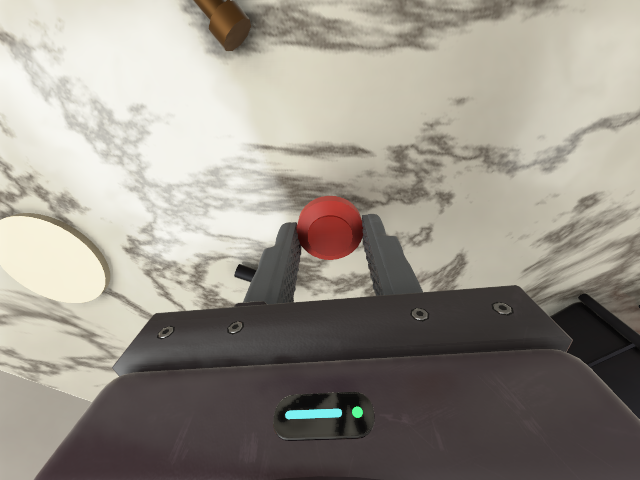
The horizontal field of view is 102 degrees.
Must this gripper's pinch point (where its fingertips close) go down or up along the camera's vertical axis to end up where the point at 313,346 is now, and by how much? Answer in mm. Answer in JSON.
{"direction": "down", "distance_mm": 31}

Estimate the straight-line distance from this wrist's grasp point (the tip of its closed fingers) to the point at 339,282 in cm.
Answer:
8.2

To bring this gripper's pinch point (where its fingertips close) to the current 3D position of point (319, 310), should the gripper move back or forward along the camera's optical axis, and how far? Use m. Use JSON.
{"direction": "back", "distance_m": 0.090}

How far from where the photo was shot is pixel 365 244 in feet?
0.470

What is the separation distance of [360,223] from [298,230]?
37 millimetres

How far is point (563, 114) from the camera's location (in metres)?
0.162

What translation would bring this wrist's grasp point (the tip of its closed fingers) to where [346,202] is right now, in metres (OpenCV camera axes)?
(0.009, -0.017, -0.015)

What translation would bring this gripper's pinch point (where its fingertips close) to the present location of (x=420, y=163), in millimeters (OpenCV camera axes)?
(63, -48, 15)

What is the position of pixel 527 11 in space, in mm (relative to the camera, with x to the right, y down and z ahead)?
(111, -122, 138)

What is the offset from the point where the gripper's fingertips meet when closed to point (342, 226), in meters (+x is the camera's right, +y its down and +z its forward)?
(0.006, -0.003, -0.018)

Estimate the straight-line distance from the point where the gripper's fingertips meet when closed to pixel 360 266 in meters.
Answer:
0.071

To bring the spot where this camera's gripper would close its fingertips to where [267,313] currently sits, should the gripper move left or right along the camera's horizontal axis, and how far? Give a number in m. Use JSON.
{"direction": "left", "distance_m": 0.022}

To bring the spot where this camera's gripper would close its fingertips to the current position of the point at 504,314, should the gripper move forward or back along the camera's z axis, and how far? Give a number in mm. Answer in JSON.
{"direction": "back", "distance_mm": 99}

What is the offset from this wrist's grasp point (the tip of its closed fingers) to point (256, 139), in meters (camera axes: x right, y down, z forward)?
(-0.049, -0.063, 0.010)

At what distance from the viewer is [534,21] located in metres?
0.140

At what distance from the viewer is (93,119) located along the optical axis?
6.68 inches

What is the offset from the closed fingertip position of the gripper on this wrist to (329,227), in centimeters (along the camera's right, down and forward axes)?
(-0.1, -0.2, -1.7)

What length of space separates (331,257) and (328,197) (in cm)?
3.8

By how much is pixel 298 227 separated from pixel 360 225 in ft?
0.119

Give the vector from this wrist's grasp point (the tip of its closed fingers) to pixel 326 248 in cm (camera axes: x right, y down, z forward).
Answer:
(-0.3, 1.0, -1.0)
